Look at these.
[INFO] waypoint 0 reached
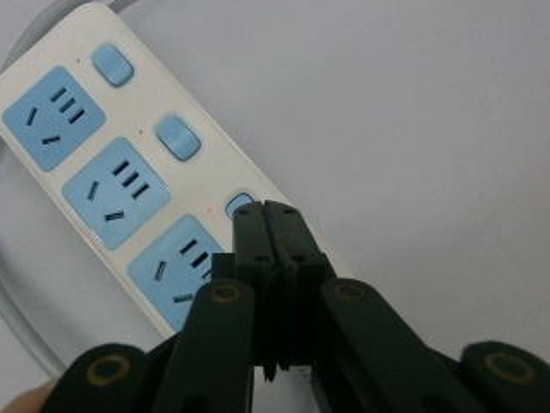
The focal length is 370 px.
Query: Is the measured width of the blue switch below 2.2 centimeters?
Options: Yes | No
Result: Yes
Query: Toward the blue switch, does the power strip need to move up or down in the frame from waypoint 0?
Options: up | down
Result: up
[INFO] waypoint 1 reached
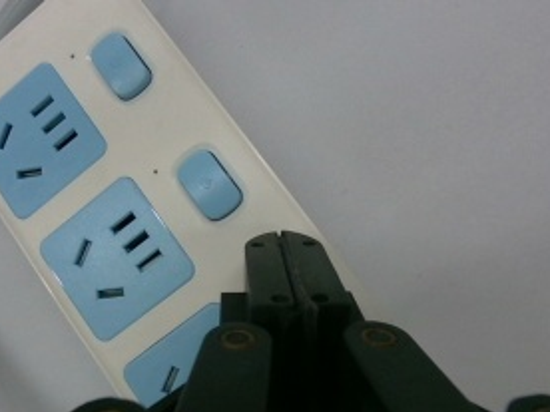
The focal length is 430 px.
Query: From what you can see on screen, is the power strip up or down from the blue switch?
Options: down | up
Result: down
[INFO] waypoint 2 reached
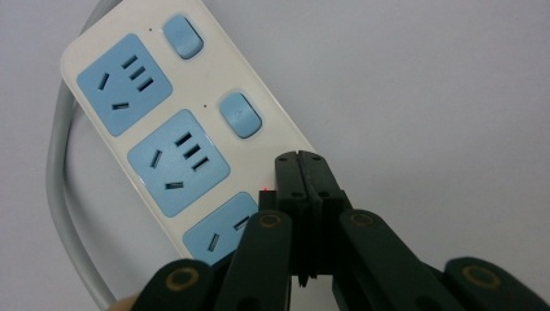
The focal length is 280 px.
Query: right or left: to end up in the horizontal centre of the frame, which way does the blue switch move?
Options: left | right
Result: right
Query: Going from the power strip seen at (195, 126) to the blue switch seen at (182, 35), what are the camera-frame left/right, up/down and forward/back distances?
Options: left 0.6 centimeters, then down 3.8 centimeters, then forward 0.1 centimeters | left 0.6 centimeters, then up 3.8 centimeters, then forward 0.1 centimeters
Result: left 0.6 centimeters, then up 3.8 centimeters, then forward 0.1 centimeters
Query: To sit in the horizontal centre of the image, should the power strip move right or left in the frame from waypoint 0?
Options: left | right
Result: right
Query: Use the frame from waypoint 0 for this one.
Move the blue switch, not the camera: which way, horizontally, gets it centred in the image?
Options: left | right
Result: right
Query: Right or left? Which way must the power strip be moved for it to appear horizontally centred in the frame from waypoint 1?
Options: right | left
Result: right
